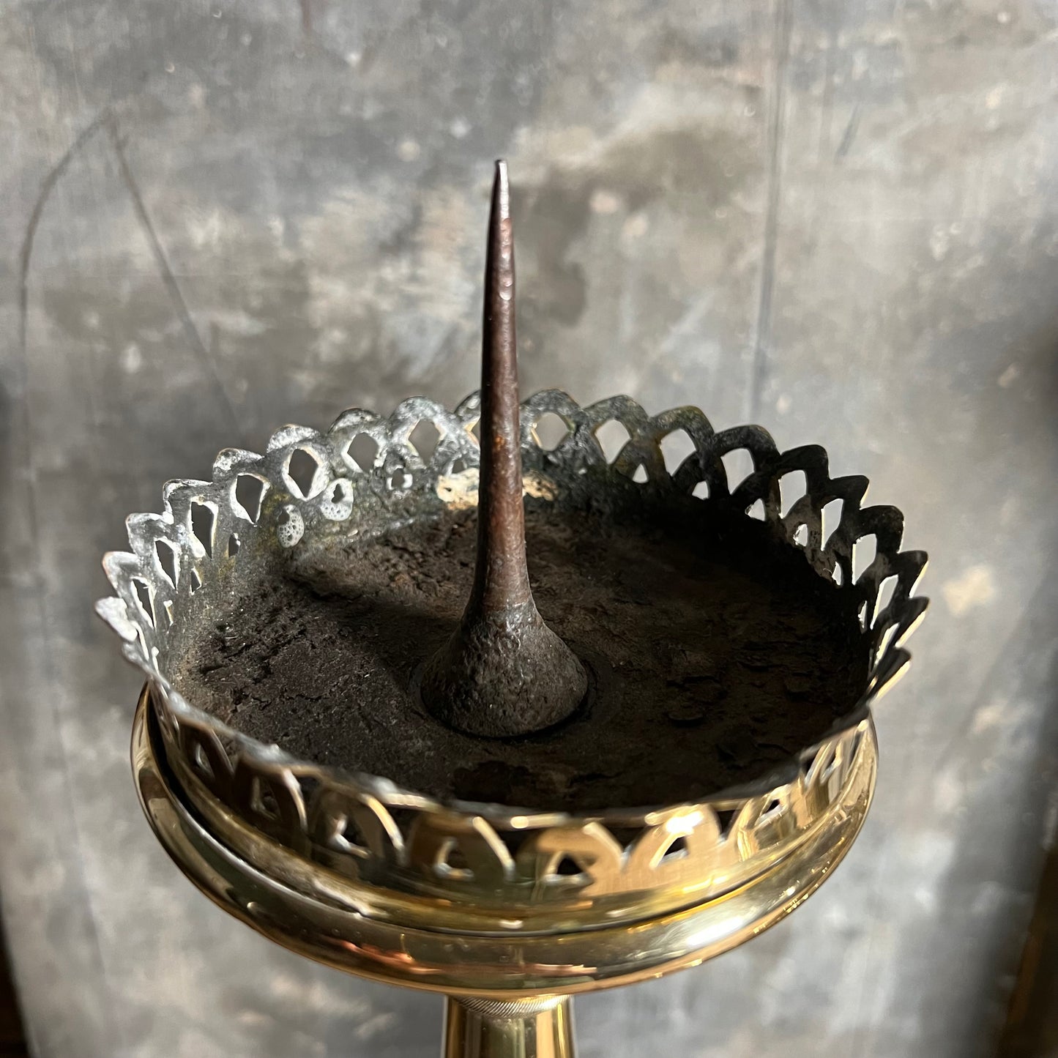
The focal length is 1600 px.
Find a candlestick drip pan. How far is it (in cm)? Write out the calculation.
Position in the image: (491, 854)
Opposite edges: (142, 701), (872, 739)
Apparent size = sqrt((872 - 142)**2 + (739 - 701)**2) = 731 px
Real size ~ 12.7 cm
Depth = focal length * real size / apparent size = 1600 * 12.7 / 731 = 27.8 cm
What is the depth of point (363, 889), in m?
0.269
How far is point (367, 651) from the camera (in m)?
0.309
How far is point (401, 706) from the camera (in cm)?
29.5
